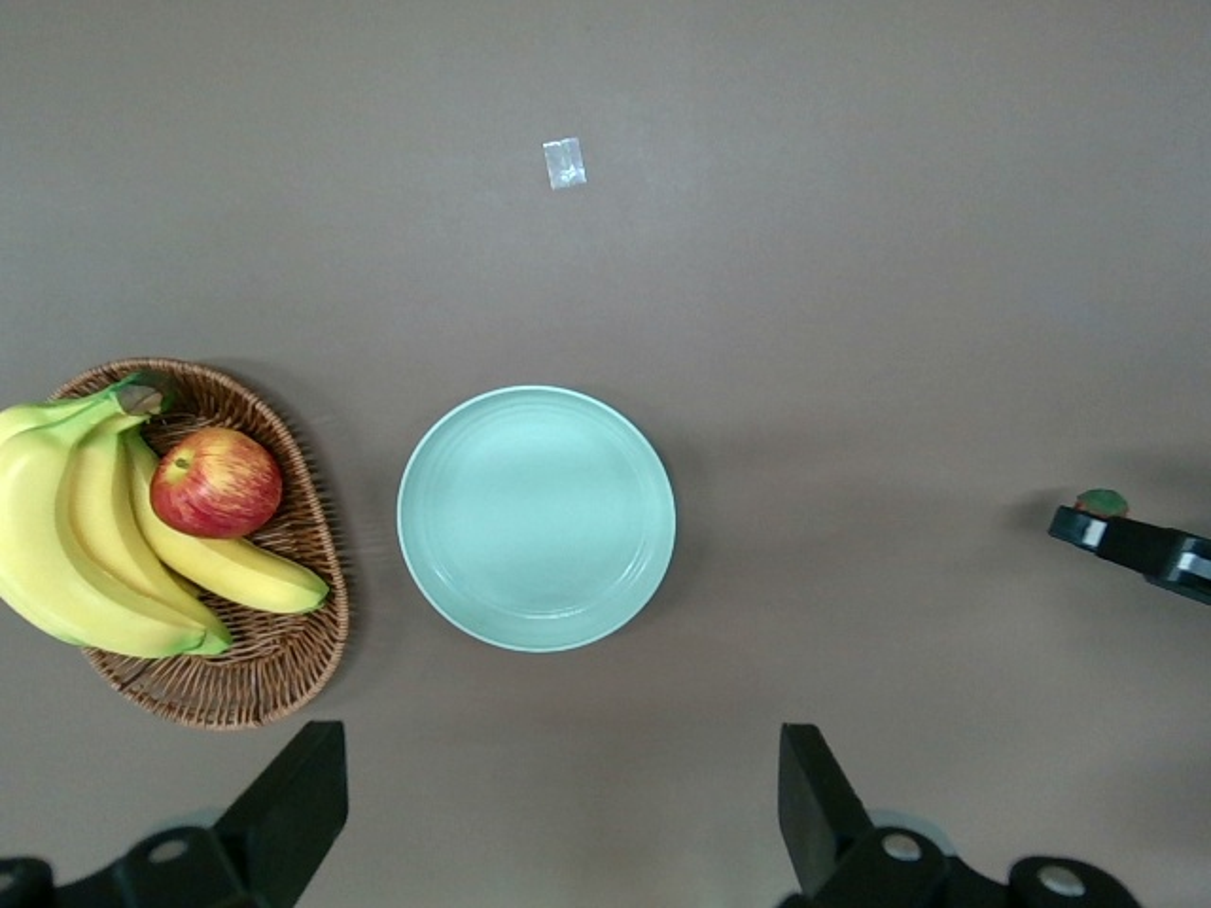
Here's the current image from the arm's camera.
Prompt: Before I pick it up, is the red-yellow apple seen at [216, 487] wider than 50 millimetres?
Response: Yes.

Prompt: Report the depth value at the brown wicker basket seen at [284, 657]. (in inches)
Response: ~21.8 inches.

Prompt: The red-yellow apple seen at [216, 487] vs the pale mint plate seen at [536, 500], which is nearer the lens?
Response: The red-yellow apple.

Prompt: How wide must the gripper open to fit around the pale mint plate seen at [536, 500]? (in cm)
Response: ~19.6 centimetres.

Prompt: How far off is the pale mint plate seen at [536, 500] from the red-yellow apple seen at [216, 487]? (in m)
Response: ~0.210 metres.

